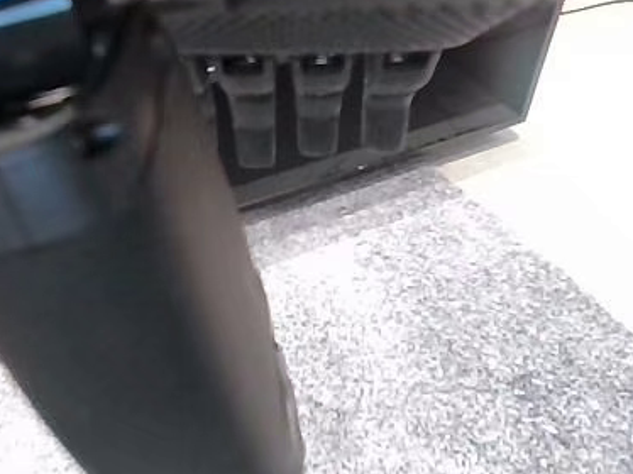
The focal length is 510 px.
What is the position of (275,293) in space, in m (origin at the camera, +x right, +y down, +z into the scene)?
(-0.045, 0.057, 0.531)

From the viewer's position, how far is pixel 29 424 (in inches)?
17.27

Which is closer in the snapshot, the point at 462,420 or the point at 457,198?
the point at 462,420

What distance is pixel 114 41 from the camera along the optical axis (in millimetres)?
56

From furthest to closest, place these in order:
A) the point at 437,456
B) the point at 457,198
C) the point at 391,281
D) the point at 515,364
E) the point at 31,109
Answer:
the point at 457,198 > the point at 391,281 > the point at 515,364 > the point at 437,456 > the point at 31,109

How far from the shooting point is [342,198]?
628 mm

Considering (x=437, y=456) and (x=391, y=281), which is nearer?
(x=437, y=456)

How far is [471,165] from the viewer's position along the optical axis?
2.191ft

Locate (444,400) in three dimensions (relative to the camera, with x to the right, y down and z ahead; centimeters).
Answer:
(10.4, 13.4, 45.5)

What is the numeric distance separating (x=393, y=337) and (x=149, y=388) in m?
0.439

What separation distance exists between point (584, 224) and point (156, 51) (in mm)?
618

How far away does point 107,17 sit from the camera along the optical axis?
5.6 cm

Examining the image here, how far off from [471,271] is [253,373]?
49.3 cm

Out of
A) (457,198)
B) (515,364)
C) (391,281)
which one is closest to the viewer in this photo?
(515,364)

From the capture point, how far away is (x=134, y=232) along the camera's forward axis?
0.060 meters

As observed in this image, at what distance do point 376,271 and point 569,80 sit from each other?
0.491 metres

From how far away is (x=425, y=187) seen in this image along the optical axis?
0.641 meters

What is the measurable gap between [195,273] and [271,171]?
53.2cm

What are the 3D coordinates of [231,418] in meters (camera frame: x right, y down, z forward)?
(-0.014, 0.029, 0.083)

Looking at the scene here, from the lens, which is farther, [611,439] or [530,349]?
[530,349]

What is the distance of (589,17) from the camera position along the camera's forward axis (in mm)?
945

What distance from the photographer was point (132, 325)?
6.6 centimetres

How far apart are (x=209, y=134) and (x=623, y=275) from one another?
570 mm
